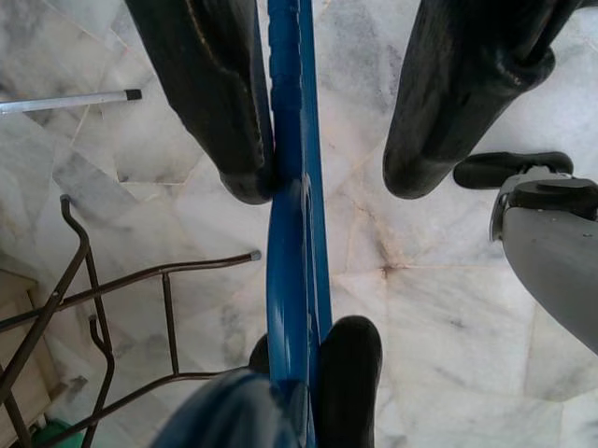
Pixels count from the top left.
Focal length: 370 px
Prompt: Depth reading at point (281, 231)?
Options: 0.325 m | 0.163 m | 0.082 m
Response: 0.082 m

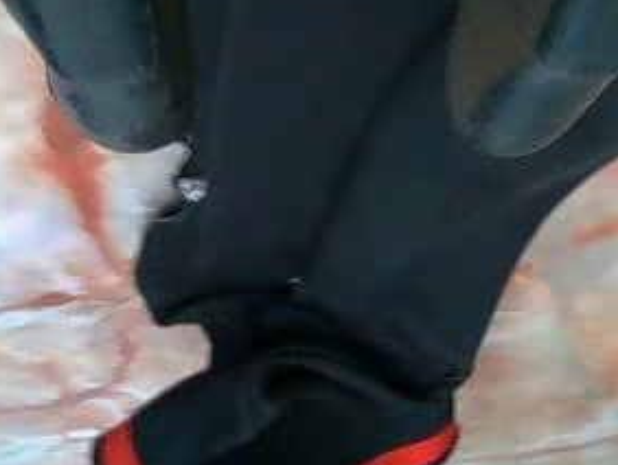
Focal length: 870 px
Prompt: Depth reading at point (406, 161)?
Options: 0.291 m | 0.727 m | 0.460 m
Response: 0.291 m

